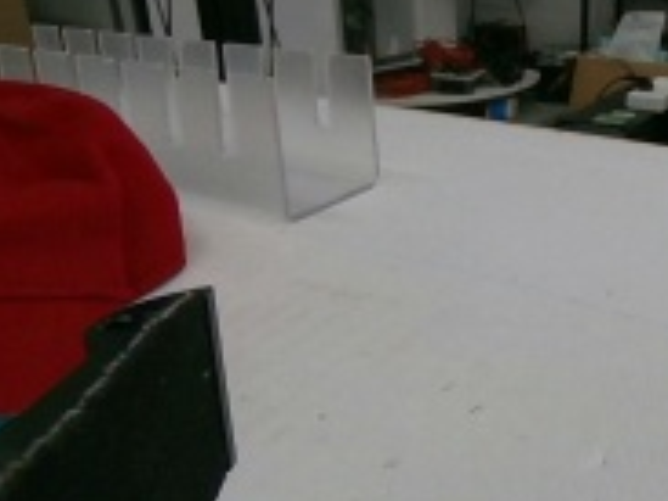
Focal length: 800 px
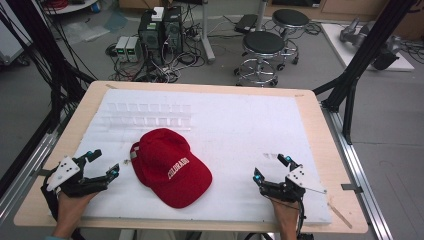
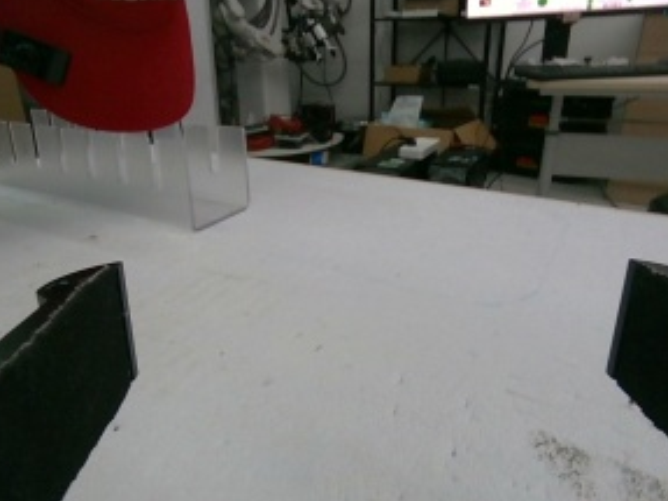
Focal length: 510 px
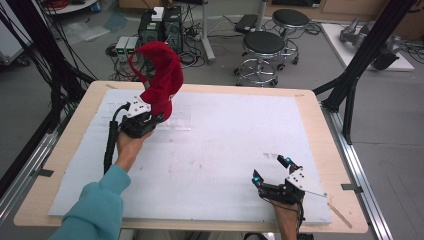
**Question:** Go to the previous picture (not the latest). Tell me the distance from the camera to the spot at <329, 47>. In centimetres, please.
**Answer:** 319.3cm.

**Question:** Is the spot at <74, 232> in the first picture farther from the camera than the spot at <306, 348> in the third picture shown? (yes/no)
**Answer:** Yes.

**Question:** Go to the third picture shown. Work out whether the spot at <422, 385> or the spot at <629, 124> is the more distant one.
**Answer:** The spot at <629, 124>.

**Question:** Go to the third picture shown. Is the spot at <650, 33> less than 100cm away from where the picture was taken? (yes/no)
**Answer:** No.

